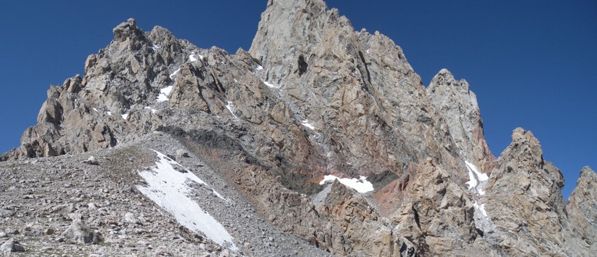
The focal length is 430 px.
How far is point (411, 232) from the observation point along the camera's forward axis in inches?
1926

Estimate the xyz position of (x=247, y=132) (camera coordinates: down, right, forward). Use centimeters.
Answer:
(58, -830, 6901)

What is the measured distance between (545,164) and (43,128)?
3397 inches

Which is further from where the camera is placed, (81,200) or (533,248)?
(533,248)

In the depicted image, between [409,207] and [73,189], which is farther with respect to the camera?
[409,207]

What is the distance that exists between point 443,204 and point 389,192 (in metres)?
9.84

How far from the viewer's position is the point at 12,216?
2112 cm

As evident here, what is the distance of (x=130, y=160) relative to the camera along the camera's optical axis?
1622 inches

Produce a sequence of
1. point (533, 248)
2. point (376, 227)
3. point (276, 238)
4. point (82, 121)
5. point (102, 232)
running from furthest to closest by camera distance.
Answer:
point (82, 121)
point (533, 248)
point (376, 227)
point (276, 238)
point (102, 232)

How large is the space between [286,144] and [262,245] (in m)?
36.7

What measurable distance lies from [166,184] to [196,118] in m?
28.4

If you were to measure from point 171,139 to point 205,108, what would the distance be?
49.0 feet

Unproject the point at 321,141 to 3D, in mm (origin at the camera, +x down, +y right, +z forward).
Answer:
(2277, 4078, 77865)

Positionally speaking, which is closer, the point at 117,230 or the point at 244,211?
the point at 117,230

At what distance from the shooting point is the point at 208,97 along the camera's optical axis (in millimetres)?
74116

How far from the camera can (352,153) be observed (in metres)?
77.7

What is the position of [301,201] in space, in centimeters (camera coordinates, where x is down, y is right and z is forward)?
(786, 28, 4612)

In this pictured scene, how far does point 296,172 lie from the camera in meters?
66.1

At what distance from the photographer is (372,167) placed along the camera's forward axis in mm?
73826

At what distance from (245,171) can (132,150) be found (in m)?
13.6

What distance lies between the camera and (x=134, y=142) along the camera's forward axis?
52053mm

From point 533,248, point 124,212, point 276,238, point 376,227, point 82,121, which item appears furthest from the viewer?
point 82,121

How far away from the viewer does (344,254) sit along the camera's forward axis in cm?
4201
